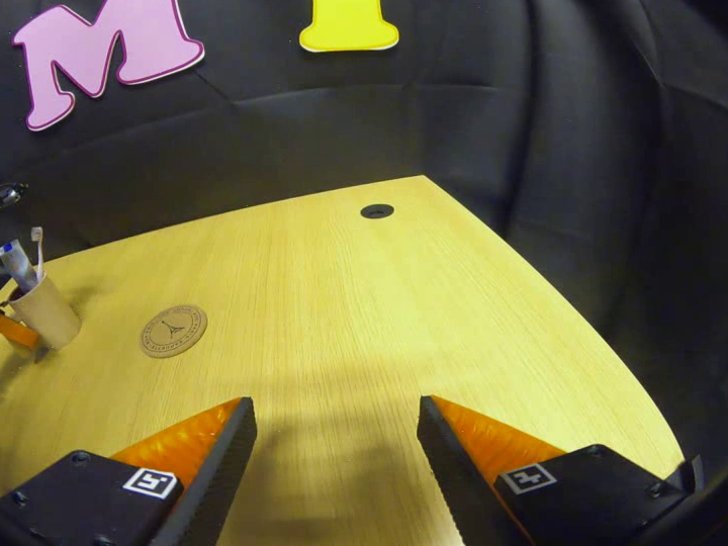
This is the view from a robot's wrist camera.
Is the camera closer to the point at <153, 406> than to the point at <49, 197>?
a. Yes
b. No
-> a
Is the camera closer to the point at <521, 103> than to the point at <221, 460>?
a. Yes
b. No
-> b
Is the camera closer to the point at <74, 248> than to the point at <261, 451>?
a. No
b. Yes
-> a
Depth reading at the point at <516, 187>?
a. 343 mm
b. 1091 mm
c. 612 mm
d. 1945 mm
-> c
